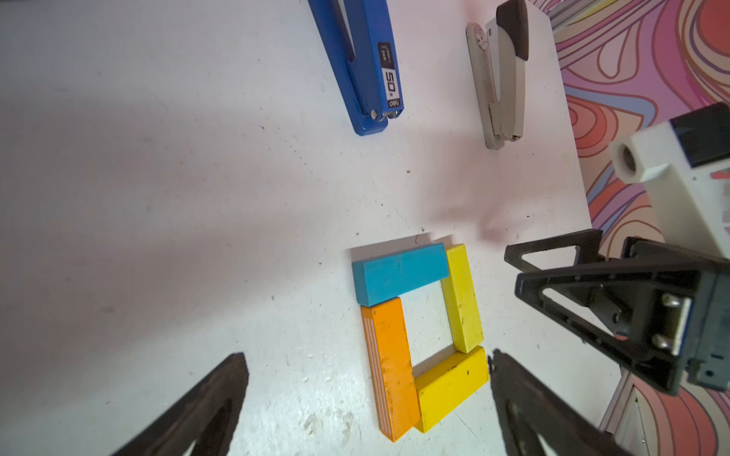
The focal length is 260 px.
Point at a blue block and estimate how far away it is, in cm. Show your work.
Pixel: (391, 274)
Edges: (396, 253), (404, 292)
Size in pixels = √((404 − 396)² + (292 − 253)²) = 40 px
Actual size ≈ 2.9 cm
Distance = focal length × actual size / size in pixels = 260 × 2.9 / 40 = 18.9 cm
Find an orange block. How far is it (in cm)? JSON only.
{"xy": [383, 322], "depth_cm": 17.9}
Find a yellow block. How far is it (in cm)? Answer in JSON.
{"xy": [445, 387], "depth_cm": 20.2}
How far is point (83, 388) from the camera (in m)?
0.106
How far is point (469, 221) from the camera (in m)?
0.273
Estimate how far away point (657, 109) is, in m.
0.465
